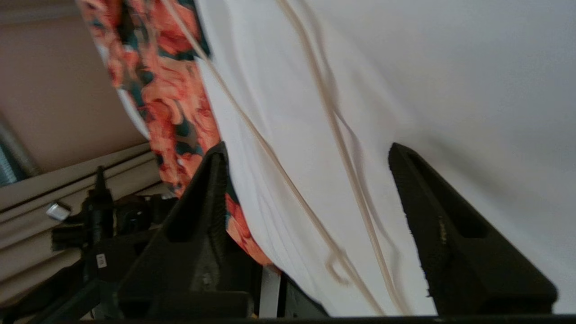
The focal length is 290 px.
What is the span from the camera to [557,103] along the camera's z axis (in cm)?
7.9

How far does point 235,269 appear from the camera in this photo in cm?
51.3

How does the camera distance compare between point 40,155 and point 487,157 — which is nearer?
point 487,157

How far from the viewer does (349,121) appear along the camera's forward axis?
0.462 ft

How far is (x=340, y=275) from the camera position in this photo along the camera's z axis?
0.703 feet

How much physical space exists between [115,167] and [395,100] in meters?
1.646

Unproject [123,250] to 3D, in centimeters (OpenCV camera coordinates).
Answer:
(-27.6, 14.6, 47.8)

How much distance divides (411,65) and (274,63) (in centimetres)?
8.7

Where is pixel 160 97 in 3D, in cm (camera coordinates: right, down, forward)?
(-19.1, -9.6, 42.9)

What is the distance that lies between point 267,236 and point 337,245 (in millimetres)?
142

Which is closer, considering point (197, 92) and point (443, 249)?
point (443, 249)

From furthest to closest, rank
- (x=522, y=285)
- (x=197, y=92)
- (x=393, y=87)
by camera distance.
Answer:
1. (x=197, y=92)
2. (x=393, y=87)
3. (x=522, y=285)

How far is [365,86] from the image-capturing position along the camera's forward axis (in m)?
0.125

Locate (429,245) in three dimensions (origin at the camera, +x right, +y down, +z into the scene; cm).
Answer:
(4.1, 2.4, 8.4)

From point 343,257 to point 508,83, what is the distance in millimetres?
148

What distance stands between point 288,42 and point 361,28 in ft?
0.161

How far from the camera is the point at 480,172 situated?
0.342 ft

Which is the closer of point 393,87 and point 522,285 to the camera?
point 522,285

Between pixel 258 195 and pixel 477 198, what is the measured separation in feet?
0.682

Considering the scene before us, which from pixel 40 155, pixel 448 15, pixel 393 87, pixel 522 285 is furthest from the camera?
pixel 40 155

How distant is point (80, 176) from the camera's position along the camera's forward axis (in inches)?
54.75

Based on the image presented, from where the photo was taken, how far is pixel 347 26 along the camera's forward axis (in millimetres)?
118

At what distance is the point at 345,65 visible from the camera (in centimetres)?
12.7
